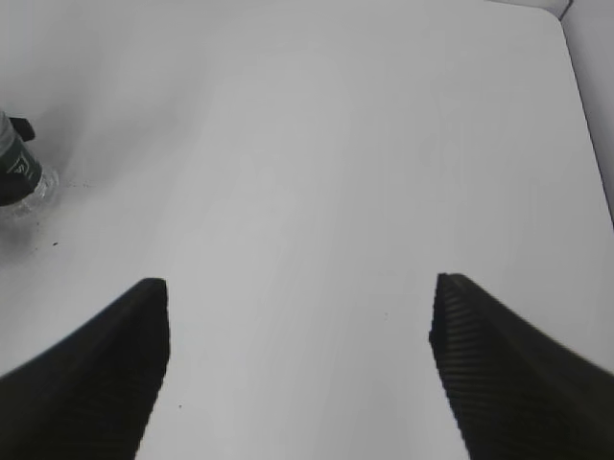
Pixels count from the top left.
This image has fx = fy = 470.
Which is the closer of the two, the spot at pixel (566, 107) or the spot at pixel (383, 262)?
The spot at pixel (383, 262)
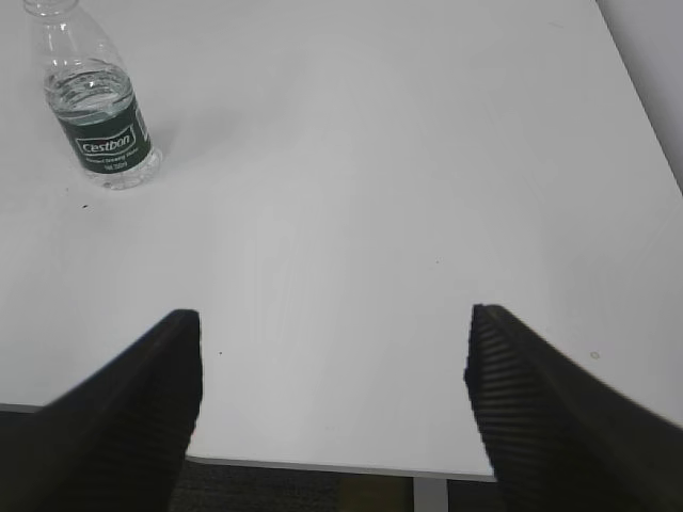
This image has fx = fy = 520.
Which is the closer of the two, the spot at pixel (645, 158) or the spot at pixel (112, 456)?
The spot at pixel (112, 456)
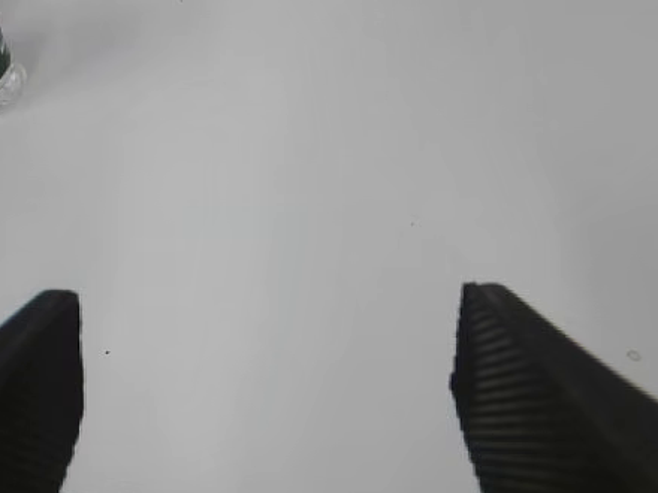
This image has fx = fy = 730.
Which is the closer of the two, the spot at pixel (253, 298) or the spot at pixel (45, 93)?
The spot at pixel (253, 298)
